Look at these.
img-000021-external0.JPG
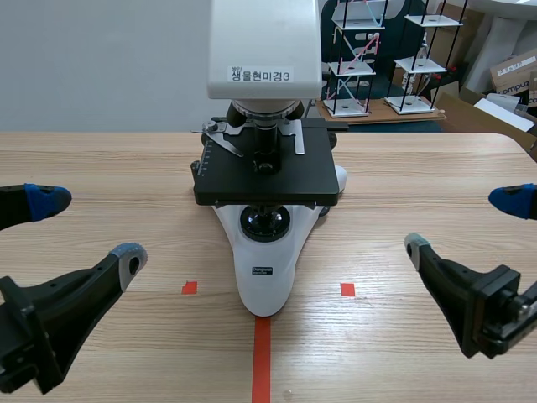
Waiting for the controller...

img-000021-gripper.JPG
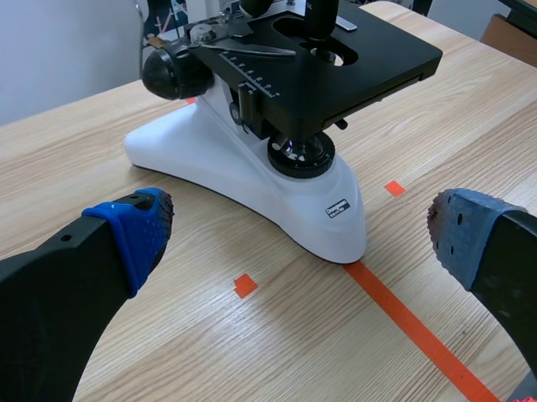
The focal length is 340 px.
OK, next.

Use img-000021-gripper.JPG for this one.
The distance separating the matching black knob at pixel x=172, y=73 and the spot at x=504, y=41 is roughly 0.845 metres.
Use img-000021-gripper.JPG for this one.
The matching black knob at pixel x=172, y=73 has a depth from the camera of 0.293 metres.
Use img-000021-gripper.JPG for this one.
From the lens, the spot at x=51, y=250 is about 0.069 metres away.
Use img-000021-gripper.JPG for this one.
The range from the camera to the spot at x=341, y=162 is 0.335 metres.
